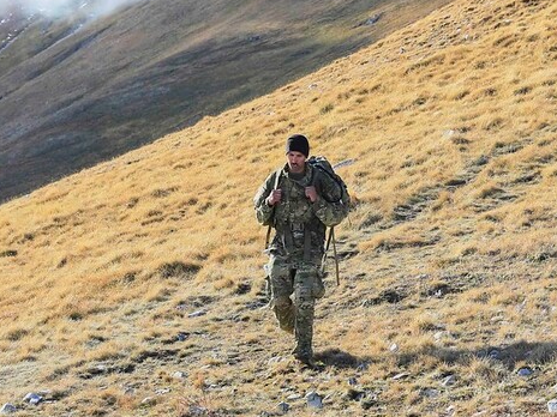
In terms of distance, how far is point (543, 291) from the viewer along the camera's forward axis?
12.0 m

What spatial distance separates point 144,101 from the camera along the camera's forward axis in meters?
62.9

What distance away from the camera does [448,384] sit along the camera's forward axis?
965 centimetres

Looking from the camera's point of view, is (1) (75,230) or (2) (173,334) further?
(1) (75,230)

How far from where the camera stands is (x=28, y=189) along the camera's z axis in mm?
50489

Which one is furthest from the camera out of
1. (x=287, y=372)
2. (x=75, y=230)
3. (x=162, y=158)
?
(x=162, y=158)

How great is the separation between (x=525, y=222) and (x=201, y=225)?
8505 mm

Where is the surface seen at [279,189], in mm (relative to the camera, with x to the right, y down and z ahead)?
(7, -254, 11503)

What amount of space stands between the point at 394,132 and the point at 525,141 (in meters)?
5.05

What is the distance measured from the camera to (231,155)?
2887 cm

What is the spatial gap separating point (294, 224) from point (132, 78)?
61.4 m

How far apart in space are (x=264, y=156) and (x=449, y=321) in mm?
15958

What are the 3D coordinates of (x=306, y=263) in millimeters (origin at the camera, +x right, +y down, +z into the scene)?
(376, 730, 11442)

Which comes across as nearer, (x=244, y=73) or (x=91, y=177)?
(x=91, y=177)

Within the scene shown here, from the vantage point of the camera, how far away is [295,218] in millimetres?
11539

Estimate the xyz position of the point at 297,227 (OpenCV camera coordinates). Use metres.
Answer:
(0.25, 0.25, 11.53)

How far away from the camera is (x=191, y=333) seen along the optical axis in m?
13.6

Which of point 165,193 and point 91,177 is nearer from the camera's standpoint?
point 165,193

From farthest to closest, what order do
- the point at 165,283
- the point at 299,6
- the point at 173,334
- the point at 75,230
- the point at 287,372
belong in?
the point at 299,6 > the point at 75,230 > the point at 165,283 > the point at 173,334 > the point at 287,372

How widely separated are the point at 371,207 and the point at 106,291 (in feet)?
19.1

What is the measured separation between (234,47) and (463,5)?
32542 millimetres

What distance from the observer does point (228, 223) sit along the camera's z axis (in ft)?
66.8

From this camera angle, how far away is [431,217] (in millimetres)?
17085
